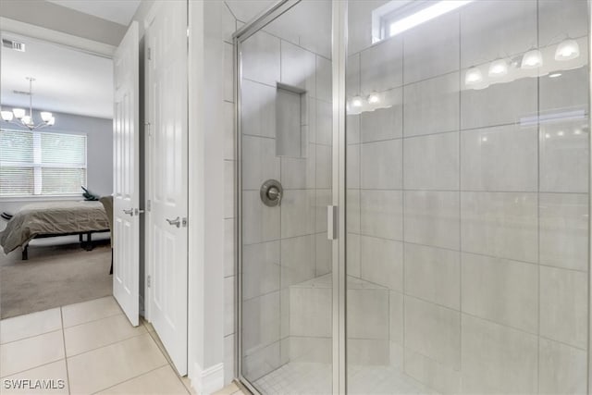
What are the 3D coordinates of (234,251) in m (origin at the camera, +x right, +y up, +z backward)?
(-0.34, -0.29, -1.67)

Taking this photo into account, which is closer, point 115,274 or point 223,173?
point 223,173

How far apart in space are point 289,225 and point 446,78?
1.14 m

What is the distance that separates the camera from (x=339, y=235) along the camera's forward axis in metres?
1.25

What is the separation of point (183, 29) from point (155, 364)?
1.92 meters

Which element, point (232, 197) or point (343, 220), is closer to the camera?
point (343, 220)

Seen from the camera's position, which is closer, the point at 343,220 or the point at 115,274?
the point at 343,220

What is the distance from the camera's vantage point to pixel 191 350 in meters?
1.62

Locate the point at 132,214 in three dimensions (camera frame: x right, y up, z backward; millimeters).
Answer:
(-1196, -122, -2229)

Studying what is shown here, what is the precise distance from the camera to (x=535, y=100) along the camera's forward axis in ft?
4.23

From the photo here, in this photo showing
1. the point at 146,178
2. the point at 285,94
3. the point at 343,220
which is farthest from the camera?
the point at 146,178

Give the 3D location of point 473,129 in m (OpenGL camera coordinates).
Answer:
(0.88, 0.34, -1.52)

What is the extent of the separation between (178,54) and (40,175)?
6.09 metres

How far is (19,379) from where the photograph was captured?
1655 mm

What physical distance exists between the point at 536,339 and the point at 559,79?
3.60ft

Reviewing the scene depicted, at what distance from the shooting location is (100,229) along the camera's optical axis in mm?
4773

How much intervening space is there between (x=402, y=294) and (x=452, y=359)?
0.39m

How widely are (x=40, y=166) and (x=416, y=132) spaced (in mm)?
7066

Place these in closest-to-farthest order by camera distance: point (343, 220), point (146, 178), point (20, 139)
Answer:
point (343, 220), point (146, 178), point (20, 139)

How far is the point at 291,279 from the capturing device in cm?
160

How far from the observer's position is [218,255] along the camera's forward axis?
1584mm

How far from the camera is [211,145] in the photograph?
1541mm

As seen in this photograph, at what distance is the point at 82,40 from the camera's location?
2486 millimetres
